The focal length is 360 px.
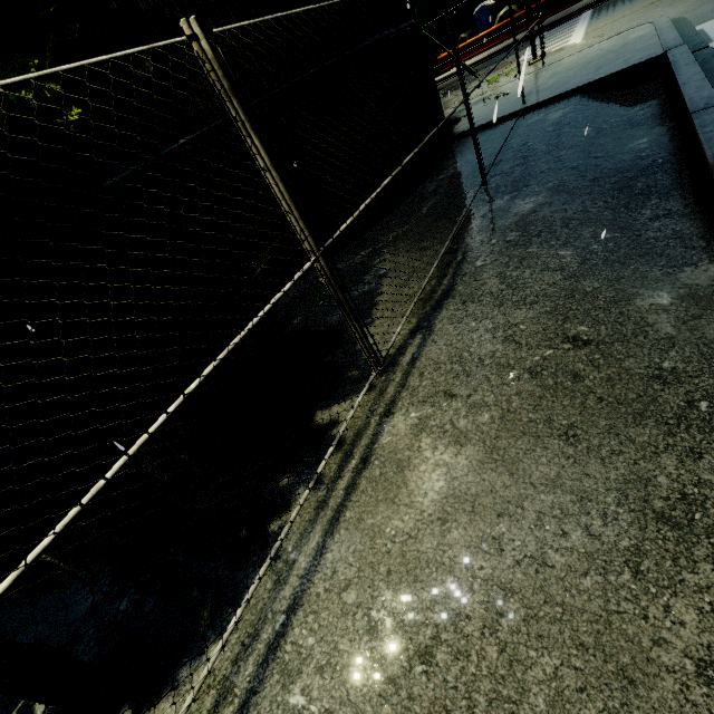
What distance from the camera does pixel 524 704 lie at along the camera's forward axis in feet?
5.96

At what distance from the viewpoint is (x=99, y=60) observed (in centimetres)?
184

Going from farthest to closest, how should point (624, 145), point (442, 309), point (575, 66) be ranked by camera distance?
point (575, 66)
point (624, 145)
point (442, 309)

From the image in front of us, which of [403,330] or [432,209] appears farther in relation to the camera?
[432,209]

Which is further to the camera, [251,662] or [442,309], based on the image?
[442,309]

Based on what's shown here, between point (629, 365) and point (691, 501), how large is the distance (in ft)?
3.84

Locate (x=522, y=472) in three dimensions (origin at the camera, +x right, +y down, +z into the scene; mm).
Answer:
(1175, 819, 2531)

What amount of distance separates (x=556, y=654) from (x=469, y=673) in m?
0.47

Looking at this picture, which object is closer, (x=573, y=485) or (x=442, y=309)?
(x=573, y=485)

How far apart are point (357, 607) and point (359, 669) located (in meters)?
0.31

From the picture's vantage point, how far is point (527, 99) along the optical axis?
32.7ft

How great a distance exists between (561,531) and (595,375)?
1.39m

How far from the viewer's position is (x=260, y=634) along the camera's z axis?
243 cm

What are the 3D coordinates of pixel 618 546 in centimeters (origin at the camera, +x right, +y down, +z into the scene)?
(152, 110, 207)

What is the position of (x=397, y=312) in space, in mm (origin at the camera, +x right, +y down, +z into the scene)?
(544, -589, 4773)

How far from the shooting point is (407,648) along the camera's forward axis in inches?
81.2

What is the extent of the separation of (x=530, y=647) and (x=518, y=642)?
6 cm

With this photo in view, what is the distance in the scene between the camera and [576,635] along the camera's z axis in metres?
1.91

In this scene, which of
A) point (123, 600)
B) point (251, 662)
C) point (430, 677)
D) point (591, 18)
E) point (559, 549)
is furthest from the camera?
point (591, 18)

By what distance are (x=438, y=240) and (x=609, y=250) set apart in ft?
8.12

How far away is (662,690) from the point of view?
5.64 ft

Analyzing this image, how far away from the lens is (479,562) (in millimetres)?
2230

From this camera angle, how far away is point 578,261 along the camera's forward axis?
4.10 meters
